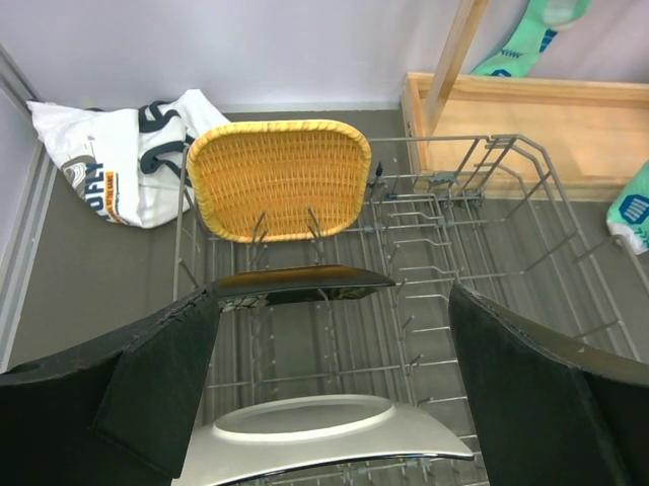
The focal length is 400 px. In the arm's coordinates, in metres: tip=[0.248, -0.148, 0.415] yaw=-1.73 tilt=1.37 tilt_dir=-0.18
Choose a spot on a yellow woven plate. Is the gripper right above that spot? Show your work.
Yellow woven plate: pixel (274, 169)
Going straight down, the gripper lands at: (307, 396)
Gap right in the picture ≈ -0.046 m
Gap up in the picture ≈ 0.236 m
Picture right, in the arm's axes = (cos(yaw), sin(yaw)) = (cos(-1.73), sin(-1.73)) = (-0.159, -0.987)
Picture up, in the arm's axes = (-sin(yaw), cos(yaw)) = (0.987, -0.159)
Move = gap right × picture right + gap up × picture up = -0.046 × (-0.159, -0.987) + 0.236 × (0.987, -0.159) = (0.240, 0.008) m
Goal = tip + move = (0.248, -0.148) + (0.240, 0.008) = (0.488, -0.140) m
Length of the move = √(0.240² + 0.008²) = 0.240 m
Lined up (within 0.02 m)? 0.240 ≥ 0.02, so no
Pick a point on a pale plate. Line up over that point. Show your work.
Pale plate: pixel (271, 437)
Going straight down, the gripper lands at: (307, 396)
Gap right in the picture ≈ -0.028 m
Gap up in the picture ≈ -0.042 m
Picture right, in the arm's axes = (cos(yaw), sin(yaw)) = (cos(-1.73), sin(-1.73)) = (-0.159, -0.987)
Picture up, in the arm's axes = (-sin(yaw), cos(yaw)) = (0.987, -0.159)
Move = gap right × picture right + gap up × picture up = -0.028 × (-0.159, -0.987) + (-0.042) × (0.987, -0.159) = (-0.037, 0.034) m
Goal = tip + move = (0.248, -0.148) + (-0.037, 0.034) = (0.211, -0.114) m
Length of the move = √((-0.037)² + 0.034²) = 0.050 m
Lined up before moving (within 0.02 m)? 0.050 ≥ 0.02, so no
